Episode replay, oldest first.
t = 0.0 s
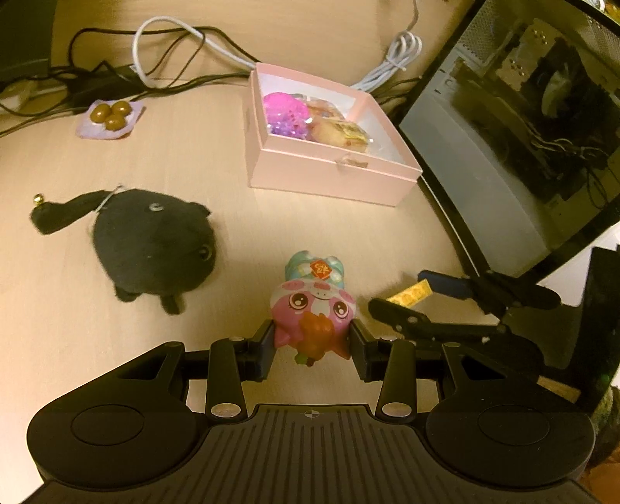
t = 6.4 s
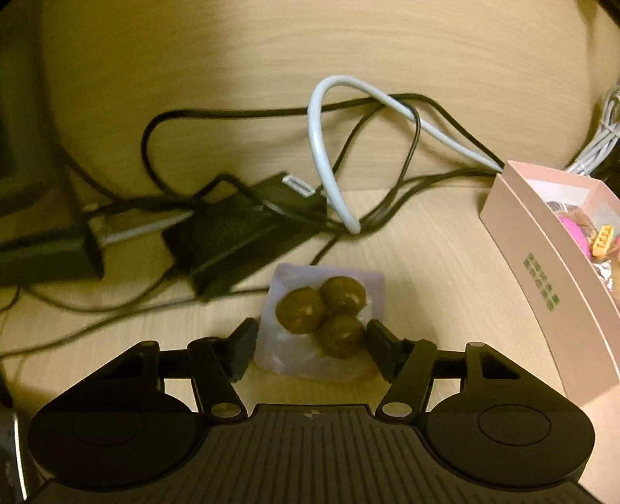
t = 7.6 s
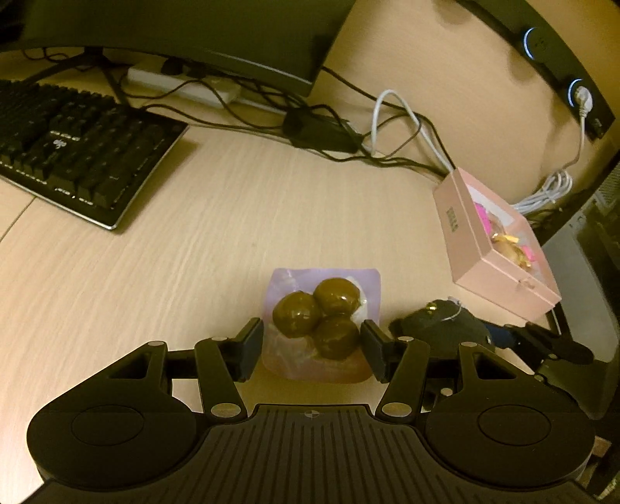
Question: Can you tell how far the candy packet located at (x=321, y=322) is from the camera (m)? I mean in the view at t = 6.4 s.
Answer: approximately 0.160m

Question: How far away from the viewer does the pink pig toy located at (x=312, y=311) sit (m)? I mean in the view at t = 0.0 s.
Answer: approximately 0.145m

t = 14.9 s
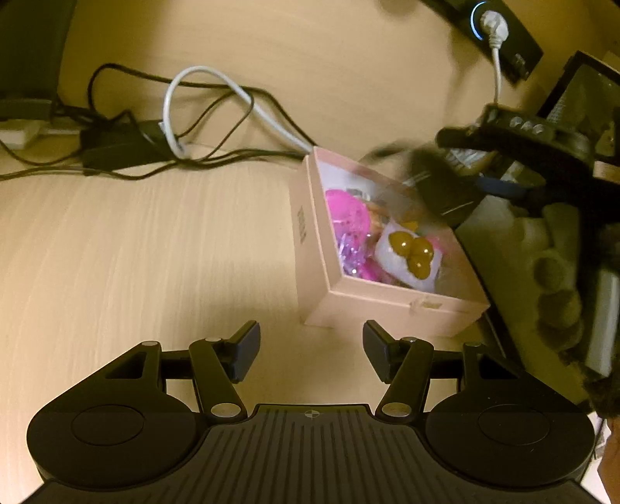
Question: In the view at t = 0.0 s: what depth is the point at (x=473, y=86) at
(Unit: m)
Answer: approximately 0.334m

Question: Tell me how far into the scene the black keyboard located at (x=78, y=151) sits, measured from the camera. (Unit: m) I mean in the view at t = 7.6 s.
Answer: approximately 0.185m

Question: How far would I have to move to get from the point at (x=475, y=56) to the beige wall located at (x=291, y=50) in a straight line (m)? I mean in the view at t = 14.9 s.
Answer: approximately 0.254m

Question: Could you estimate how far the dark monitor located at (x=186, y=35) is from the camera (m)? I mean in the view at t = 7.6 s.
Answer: approximately 0.223m

